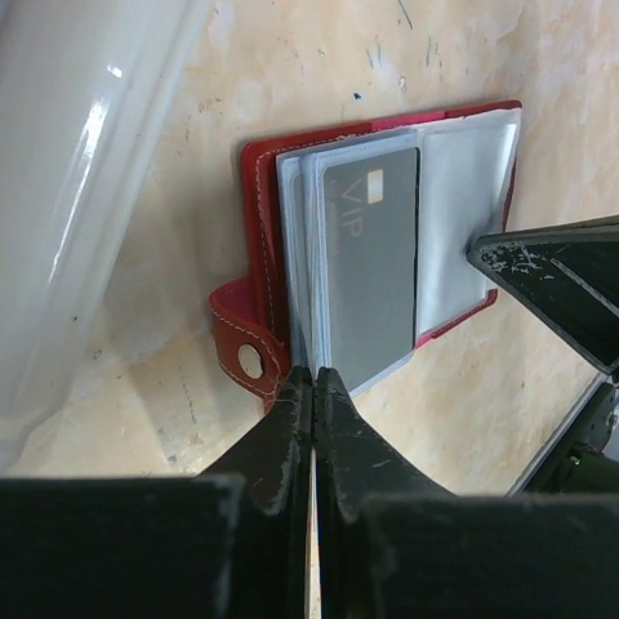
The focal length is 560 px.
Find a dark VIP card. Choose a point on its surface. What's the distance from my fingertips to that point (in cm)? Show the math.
Where the fingertips would meet: at (314, 382), depth ~ 14.9 cm
Dark VIP card: at (368, 186), depth ~ 19.0 cm
Forward = object depth - fingertip depth = 19.0 - 14.9 = 4.1 cm
Right of the fingertips ~ 1.8 cm
Down from the fingertips ~ -6.1 cm
Total distance = sqrt(forward**2 + right**2 + down**2) = sqrt(4.1**2 + 1.8**2 + (-6.1)**2) = 7.6 cm
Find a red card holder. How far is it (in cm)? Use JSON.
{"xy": [250, 299], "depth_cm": 18.1}
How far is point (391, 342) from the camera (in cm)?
22.7
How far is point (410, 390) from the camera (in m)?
0.271
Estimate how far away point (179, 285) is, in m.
0.164
